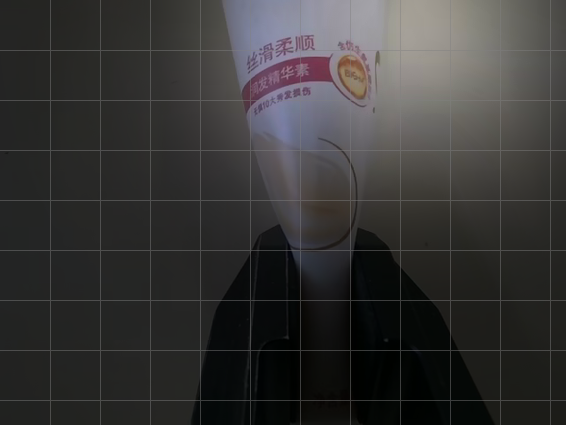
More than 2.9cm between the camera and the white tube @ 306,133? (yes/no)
yes

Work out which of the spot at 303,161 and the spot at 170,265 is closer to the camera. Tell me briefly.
That's the spot at 303,161.

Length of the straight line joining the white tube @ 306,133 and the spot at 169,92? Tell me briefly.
They're about 9.1cm apart.

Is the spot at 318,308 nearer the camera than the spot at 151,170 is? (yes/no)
yes

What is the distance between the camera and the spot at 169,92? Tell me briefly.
Roughly 13.7cm.

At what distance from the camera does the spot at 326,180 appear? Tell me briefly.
About 6.6cm.

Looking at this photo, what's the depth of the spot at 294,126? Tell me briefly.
That's 6.7cm.

